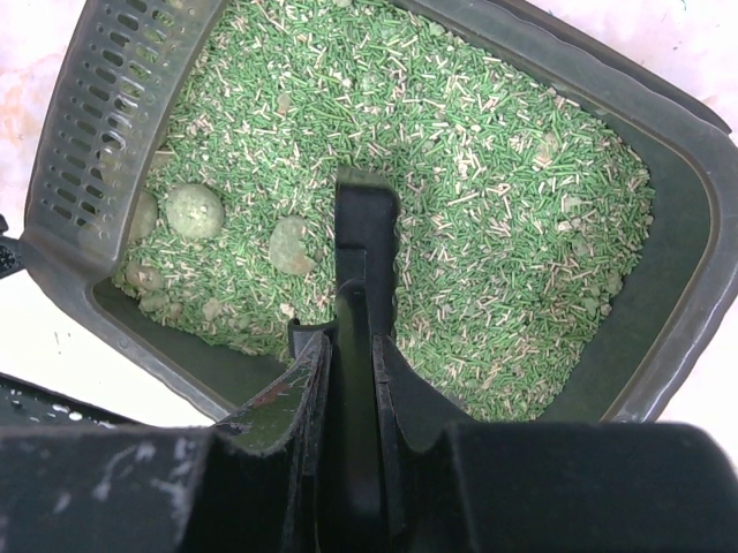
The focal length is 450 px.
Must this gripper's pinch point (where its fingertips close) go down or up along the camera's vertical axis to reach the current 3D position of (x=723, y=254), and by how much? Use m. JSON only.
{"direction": "up", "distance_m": 0.030}

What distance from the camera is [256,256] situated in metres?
0.288

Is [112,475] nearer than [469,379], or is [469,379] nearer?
[112,475]

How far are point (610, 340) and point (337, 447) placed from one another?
0.715 feet

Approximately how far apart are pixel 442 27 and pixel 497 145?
0.069 metres

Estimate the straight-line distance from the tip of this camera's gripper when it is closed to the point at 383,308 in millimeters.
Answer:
38

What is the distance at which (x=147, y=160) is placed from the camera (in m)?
0.250

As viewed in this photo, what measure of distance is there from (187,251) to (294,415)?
0.246 m

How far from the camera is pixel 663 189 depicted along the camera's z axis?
9.46 inches

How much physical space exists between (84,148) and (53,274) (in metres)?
0.074

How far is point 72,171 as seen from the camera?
0.835 feet

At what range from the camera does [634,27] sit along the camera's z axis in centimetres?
24.9

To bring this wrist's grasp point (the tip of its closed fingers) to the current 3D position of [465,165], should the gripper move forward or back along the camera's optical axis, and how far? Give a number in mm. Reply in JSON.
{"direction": "forward", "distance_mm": 91}

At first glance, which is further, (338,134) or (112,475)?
(338,134)

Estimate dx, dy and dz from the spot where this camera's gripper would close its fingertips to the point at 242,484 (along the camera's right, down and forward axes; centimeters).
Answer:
(-0.9, 0.0, -10.5)

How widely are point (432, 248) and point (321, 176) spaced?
81mm

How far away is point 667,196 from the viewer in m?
0.237

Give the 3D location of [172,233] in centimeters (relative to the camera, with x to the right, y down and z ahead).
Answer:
(-13.0, -3.1, 29.7)

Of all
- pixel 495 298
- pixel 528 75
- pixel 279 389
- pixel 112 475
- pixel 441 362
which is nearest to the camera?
pixel 112 475

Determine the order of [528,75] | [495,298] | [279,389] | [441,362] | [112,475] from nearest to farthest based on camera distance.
[112,475], [279,389], [528,75], [495,298], [441,362]

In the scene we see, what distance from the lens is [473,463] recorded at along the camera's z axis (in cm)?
3.4

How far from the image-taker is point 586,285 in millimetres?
266

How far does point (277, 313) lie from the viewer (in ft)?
0.973

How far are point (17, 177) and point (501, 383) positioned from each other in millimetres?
393

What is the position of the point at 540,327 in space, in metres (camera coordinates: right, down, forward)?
(0.103, 0.029, 0.270)

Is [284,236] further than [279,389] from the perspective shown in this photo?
Yes

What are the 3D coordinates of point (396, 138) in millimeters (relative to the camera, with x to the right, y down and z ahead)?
(15, -78, 250)
